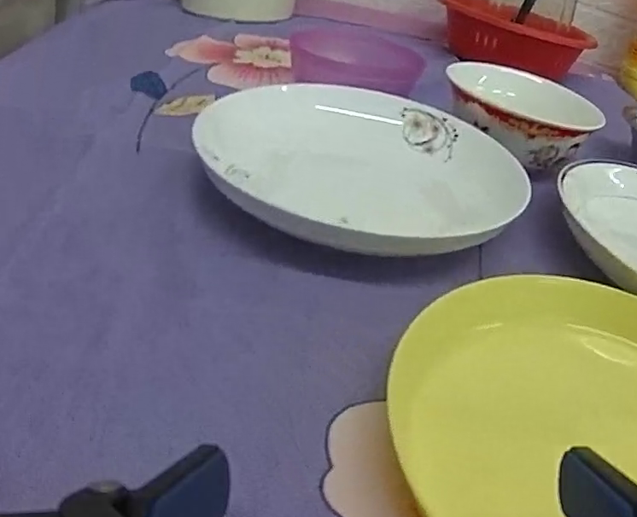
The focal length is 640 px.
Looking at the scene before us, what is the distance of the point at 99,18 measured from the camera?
0.594 metres

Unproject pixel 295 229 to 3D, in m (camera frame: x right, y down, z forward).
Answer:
(-0.010, -0.012, 0.269)

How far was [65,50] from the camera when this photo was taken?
1.616ft

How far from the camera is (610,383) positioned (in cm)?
24.2

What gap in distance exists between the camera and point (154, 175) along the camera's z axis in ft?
1.094

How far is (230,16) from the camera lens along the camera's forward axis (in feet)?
2.141

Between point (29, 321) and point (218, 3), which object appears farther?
point (218, 3)

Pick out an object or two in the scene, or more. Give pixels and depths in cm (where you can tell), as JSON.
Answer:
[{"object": "red-patterned bowl", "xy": [523, 111]}, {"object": "purple bowl", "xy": [356, 55]}, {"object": "white flowered plate", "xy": [356, 171], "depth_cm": 36.4}, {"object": "yellow plate", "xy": [595, 409], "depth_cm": 22.7}]

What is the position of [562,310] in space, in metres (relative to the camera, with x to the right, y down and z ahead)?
(0.107, 0.023, 0.266)

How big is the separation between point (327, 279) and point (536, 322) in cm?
9.2

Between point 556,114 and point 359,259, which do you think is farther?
point 556,114

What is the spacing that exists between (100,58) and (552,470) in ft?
1.491

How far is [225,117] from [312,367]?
6.84 inches

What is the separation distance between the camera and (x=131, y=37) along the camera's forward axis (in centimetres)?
54.5

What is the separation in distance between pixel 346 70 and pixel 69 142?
0.185 meters

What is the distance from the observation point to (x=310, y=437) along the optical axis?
8.05 inches

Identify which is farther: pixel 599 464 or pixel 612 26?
pixel 612 26

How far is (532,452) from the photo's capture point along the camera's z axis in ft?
0.674
